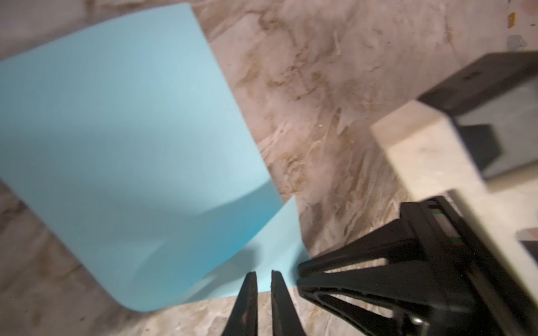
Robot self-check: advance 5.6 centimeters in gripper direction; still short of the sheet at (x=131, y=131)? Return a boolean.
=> false
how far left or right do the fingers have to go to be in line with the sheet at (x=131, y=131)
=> left by 6 centimeters
